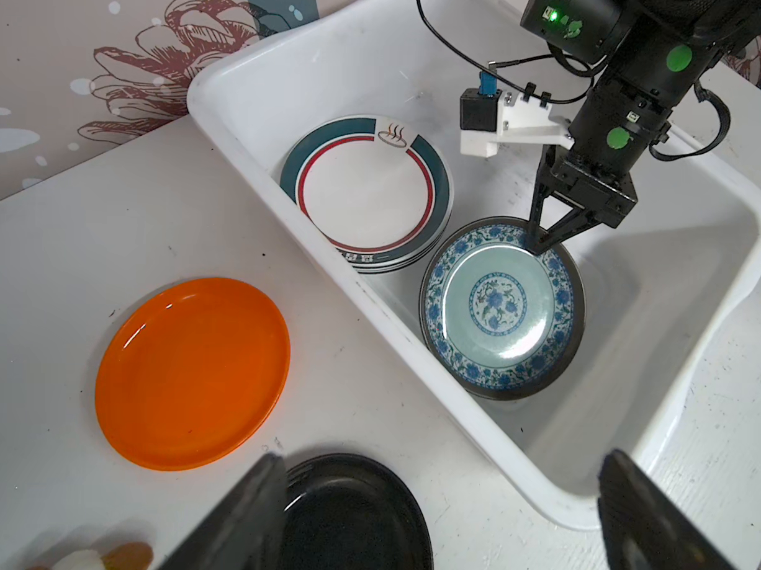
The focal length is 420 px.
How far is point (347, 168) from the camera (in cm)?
46.8
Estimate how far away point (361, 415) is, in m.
0.377
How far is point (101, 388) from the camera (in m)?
0.343
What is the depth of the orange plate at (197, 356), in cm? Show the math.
Actual size ≈ 14.7 cm
Opposite edges: (129, 318), (256, 429)
Size in pixels = sqrt((256 - 129)^2 + (429 - 318)^2) = 169 px
Distance = focal length * actual size / size in pixels = 420 * 14.7 / 169 = 36.5 cm
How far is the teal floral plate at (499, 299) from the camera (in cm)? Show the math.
Actual size ≈ 15.0 cm
Opposite edges: (442, 245), (565, 368)
Size in pixels = sqrt((565 - 442)^2 + (368 - 245)^2) = 174 px
Distance = focal length * actual size / size in pixels = 420 * 15.0 / 174 = 36.2 cm
